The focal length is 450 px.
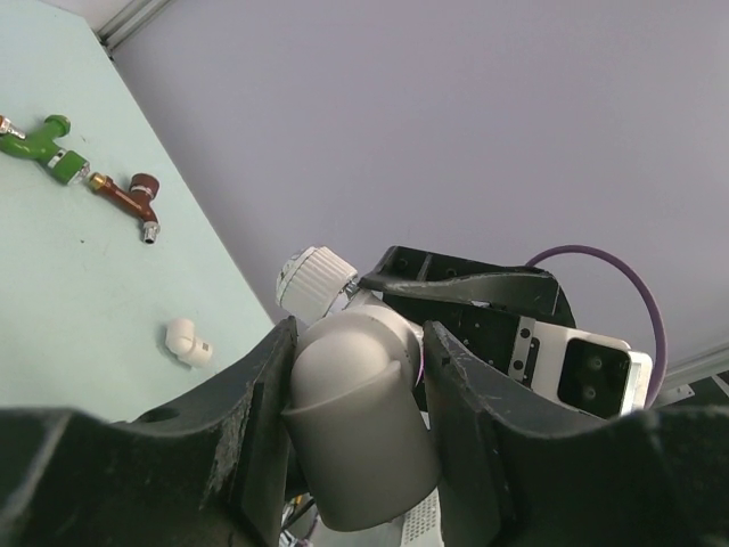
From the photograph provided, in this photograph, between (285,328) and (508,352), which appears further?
(508,352)

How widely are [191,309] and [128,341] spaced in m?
0.13

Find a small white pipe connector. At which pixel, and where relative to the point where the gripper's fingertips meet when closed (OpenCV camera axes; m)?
[186, 342], offset (-0.235, 0.068, 0.427)

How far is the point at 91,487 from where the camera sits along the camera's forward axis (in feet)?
0.14

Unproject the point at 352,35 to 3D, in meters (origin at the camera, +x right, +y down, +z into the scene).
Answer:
(-0.027, -0.406, 0.746)

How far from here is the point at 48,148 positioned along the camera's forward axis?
0.53m

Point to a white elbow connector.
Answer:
(359, 422)

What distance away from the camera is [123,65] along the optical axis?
2.700 feet

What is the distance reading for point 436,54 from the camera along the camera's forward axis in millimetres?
731

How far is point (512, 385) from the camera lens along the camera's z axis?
9.1 cm

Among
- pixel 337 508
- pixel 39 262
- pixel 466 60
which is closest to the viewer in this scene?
pixel 337 508

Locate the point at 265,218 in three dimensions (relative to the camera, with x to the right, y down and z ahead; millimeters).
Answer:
(-196, -112, 849)

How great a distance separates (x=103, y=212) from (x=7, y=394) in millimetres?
275

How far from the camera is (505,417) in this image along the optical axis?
0.232 feet

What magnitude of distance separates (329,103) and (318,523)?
0.69m

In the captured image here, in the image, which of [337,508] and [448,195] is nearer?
[337,508]

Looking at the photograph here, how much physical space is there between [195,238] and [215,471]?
737mm

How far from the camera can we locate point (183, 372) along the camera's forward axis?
589 mm

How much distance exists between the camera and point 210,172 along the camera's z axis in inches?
33.26
